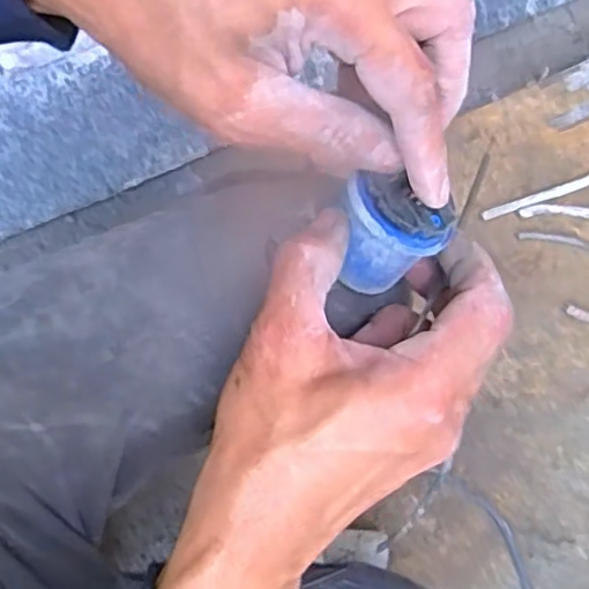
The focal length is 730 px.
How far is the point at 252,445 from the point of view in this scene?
263mm

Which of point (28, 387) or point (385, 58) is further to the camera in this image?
point (28, 387)

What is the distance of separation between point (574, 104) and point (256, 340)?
0.73 m

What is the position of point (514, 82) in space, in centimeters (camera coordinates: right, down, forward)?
(27.4, -26.4, 90.0)

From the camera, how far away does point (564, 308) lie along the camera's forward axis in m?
0.78

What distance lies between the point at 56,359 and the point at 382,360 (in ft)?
0.56

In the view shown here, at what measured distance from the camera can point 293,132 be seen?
10.03 inches

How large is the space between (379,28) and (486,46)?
728mm

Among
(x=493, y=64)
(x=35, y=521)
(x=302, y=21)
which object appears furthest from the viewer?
(x=493, y=64)

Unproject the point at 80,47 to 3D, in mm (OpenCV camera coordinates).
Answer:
(-223, -258, 784)

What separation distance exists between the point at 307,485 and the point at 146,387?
0.12 meters

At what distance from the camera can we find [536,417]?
0.75 meters

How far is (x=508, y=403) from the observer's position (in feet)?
2.48

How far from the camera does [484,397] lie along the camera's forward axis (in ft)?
2.50

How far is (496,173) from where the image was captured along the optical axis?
2.746 feet

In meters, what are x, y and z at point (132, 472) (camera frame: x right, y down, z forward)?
(-0.087, 0.096, 0.400)

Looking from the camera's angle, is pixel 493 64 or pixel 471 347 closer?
pixel 471 347

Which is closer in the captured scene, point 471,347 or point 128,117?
point 471,347

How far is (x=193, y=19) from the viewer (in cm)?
23.4

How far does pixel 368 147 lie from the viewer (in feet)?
0.89

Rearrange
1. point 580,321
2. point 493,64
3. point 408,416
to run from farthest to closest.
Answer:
point 493,64
point 580,321
point 408,416

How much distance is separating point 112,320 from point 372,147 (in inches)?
5.94
